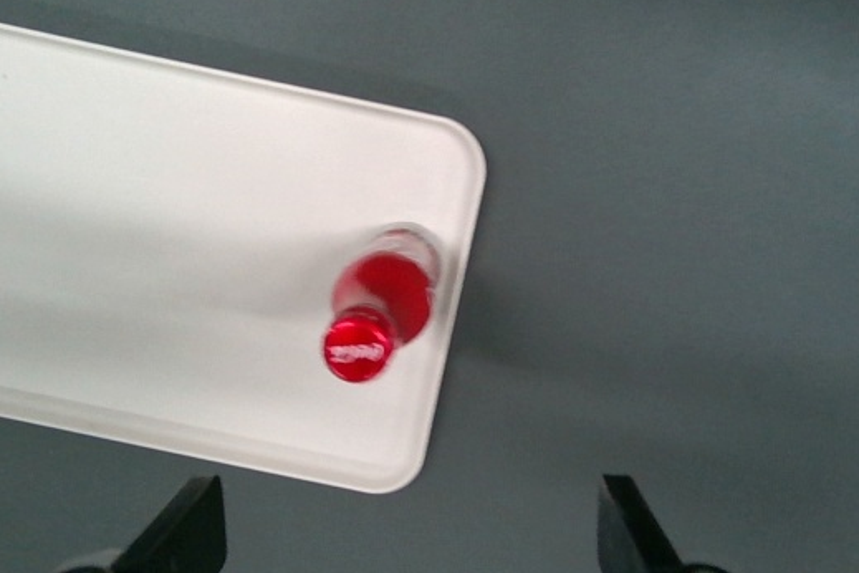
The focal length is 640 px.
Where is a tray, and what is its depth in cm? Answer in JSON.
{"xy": [124, 202], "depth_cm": 42.7}
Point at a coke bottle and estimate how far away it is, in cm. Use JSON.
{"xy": [378, 307], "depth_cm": 26.8}
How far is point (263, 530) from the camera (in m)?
0.478
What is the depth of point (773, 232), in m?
0.426
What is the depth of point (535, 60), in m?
0.406
